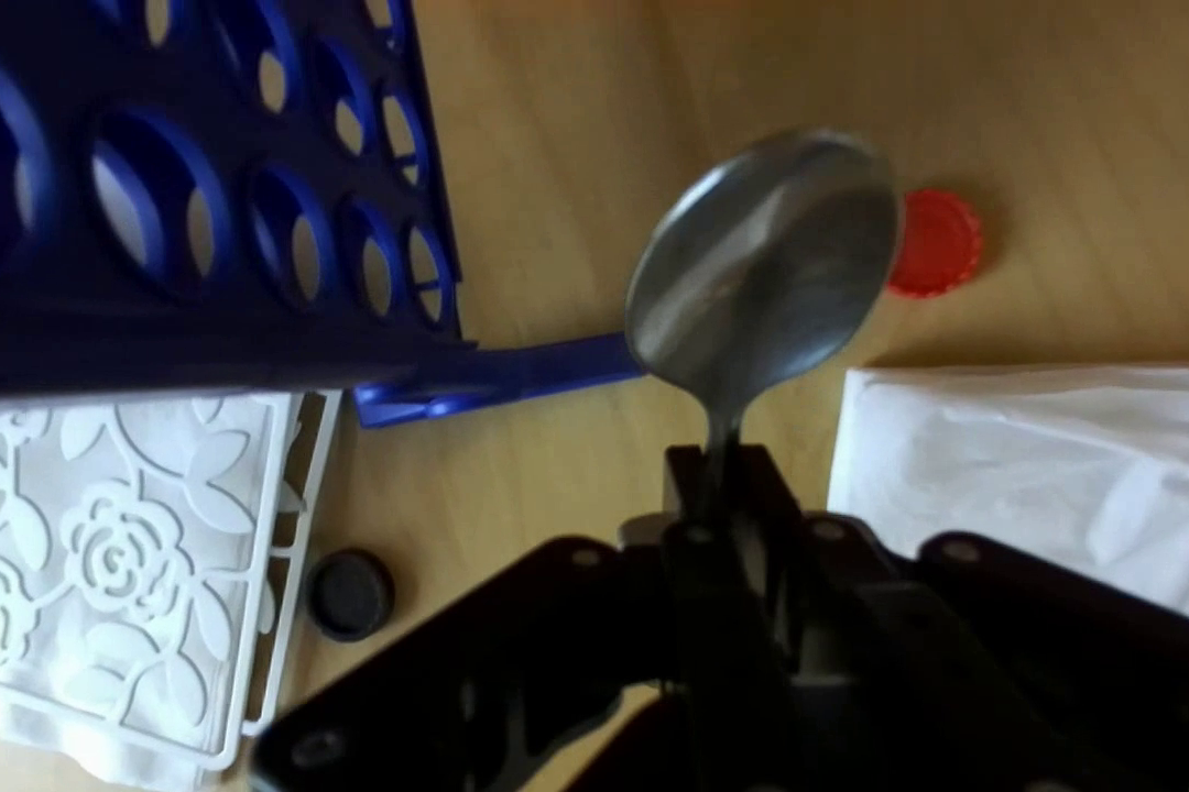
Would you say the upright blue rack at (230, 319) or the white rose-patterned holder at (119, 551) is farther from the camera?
The white rose-patterned holder

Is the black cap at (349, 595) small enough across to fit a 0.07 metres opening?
Yes

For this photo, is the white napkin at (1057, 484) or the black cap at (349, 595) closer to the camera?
The white napkin

